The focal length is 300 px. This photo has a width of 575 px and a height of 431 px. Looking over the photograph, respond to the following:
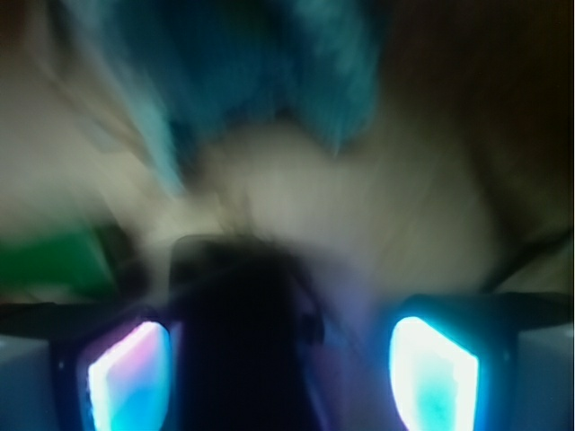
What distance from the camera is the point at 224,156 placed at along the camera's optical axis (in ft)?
0.272

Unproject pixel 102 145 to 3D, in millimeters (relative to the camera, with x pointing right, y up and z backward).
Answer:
(-45, 19, -75)

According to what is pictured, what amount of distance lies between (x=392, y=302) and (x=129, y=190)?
0.257 feet

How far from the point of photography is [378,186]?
86mm

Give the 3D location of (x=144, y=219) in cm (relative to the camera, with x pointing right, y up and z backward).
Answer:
(-3.4, 0.0, -7.7)

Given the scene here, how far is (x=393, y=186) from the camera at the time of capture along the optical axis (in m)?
0.086

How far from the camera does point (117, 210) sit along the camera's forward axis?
7.5cm

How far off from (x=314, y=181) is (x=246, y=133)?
0.024 metres

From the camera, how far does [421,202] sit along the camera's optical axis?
0.085 m

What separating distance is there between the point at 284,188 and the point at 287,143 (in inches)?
0.51

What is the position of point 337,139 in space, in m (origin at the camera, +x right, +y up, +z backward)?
(0.019, 0.023, -0.086)

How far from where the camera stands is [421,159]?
0.086 m

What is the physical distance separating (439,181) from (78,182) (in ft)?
0.325

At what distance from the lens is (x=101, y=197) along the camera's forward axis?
74 millimetres

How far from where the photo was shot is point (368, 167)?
8.6 centimetres

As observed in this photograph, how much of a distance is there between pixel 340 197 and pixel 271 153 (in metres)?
0.023

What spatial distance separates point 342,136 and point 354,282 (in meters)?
0.042

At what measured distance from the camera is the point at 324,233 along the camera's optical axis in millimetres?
84
